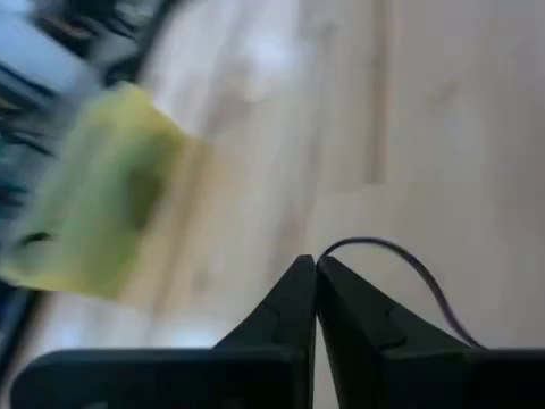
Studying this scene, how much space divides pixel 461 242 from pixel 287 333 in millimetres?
109

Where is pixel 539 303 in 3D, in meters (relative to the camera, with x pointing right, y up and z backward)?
(0.089, -0.033, -0.118)

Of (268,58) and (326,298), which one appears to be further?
(268,58)

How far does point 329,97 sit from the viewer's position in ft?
0.778

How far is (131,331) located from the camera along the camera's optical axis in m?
0.263

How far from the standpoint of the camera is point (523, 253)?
127 millimetres

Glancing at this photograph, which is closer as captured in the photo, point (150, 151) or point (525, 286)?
point (525, 286)

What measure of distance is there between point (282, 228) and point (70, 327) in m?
0.234

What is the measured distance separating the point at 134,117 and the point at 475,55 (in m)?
0.263

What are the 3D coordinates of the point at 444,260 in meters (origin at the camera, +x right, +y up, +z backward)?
(0.069, -0.023, -0.144)

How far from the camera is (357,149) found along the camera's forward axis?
0.202 m

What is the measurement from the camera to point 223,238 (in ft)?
0.797

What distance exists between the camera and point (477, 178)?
0.151 metres

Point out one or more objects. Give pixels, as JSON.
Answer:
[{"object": "black rubber band", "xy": [424, 273]}]

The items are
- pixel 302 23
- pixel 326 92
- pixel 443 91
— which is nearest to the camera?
pixel 443 91

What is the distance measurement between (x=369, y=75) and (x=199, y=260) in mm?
161

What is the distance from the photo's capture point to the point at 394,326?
64mm

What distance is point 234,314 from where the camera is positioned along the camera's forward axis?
0.675 ft
